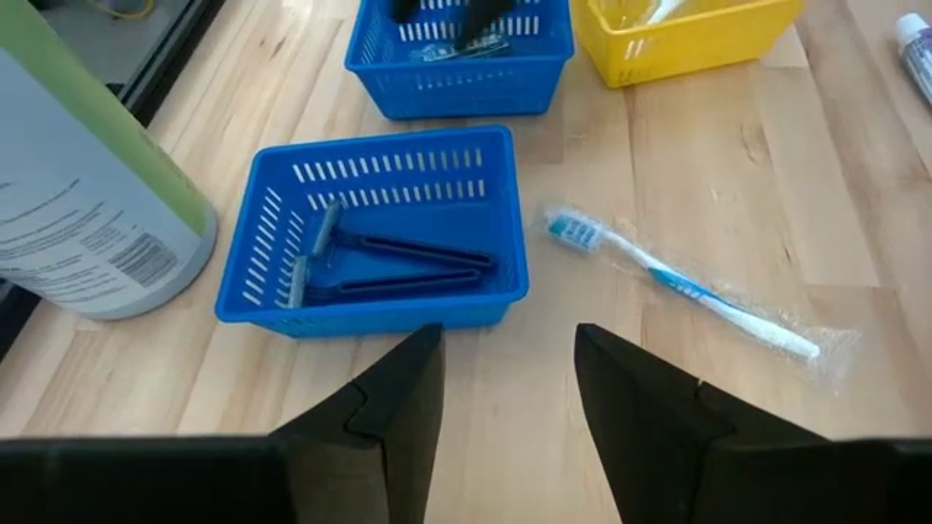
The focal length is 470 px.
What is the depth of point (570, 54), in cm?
29.9
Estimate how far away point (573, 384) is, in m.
0.252
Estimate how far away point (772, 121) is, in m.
0.332
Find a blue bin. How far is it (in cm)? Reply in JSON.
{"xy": [425, 184], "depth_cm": 30.1}
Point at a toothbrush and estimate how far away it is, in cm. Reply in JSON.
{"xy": [580, 232], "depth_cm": 29.1}
